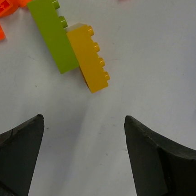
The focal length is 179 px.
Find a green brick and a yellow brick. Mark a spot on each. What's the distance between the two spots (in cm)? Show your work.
Green brick: at (54, 34), depth ≈ 15.0 cm
Yellow brick: at (88, 57), depth ≈ 16.4 cm
Difference in the image plane ≈ 3.2 cm
Depth difference = 16.4 − 15.0 = 1.4 cm
Straight-line distance = √(difference in the image plane² + depth difference²) = √(3.2² + 1.4²) = 3.5 cm
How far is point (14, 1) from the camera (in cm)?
15.1
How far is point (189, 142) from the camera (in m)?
0.296
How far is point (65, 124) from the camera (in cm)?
22.8
